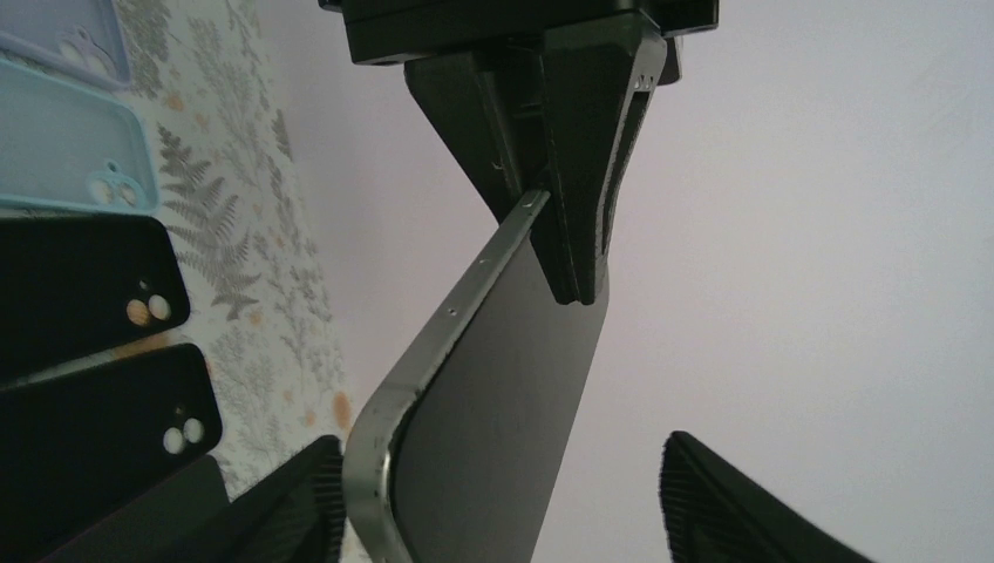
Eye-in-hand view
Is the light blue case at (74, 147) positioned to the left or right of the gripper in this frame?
Left
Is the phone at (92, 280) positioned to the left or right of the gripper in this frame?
Left
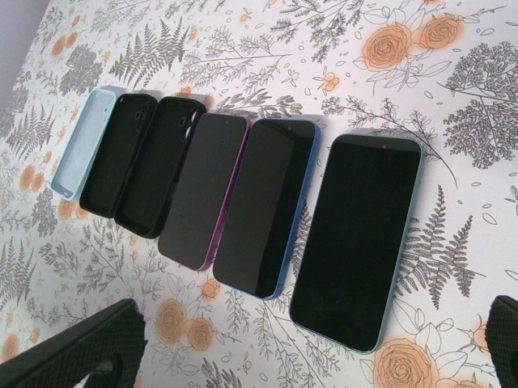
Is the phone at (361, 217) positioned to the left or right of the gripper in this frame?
Right
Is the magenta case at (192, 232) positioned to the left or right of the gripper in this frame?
Left
